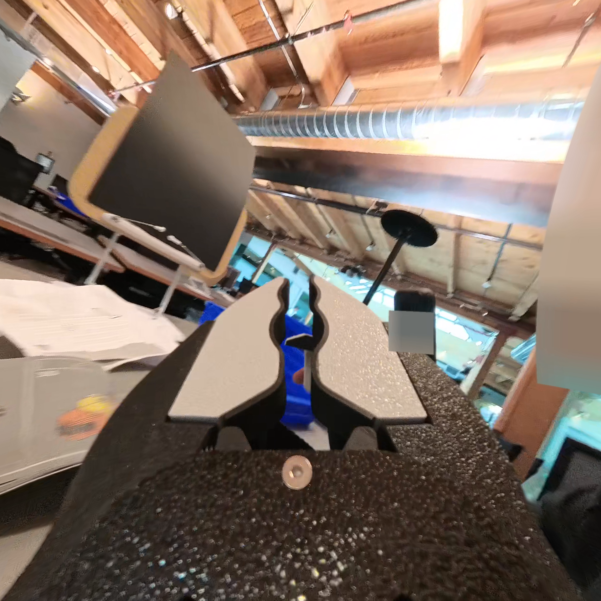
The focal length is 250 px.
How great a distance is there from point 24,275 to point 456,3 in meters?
2.458

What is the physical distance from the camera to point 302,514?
0.044 meters

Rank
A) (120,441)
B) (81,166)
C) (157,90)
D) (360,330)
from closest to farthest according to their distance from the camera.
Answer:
(120,441) → (360,330) → (81,166) → (157,90)

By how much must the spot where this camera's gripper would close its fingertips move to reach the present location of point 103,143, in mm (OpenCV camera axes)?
(-356, -274, 314)

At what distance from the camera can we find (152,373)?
7.3 cm

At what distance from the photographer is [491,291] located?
4.759 meters

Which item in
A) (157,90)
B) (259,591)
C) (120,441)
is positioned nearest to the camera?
(259,591)

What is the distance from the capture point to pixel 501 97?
5.029ft

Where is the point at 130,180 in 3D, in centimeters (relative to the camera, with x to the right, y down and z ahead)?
(-33.3, -23.5, 49.5)

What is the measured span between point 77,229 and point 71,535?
4.052m

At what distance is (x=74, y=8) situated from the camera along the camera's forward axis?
344.8 cm

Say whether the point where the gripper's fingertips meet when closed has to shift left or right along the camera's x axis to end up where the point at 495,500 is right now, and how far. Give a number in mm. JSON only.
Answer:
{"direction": "right", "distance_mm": 38}

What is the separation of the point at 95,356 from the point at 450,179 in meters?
2.746

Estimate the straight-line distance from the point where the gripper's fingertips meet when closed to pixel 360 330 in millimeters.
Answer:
61

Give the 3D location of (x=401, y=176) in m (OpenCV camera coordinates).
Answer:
(0.996, -1.224, 2.480)

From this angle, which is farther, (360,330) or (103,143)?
(103,143)

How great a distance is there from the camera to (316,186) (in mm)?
3072

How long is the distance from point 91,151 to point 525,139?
220.8 cm

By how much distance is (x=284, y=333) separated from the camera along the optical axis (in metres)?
0.108

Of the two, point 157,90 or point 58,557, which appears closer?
point 58,557

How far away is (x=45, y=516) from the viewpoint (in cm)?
14.9

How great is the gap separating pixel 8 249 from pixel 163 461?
74.17 inches

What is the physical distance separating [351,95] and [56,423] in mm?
3559

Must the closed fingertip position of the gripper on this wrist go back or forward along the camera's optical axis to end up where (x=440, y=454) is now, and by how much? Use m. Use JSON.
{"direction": "back", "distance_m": 0.087}

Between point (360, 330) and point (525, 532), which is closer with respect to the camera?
point (525, 532)

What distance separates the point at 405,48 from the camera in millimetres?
2161

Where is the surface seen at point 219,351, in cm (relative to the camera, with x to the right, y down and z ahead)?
(-2.6, 1.6, 8.1)
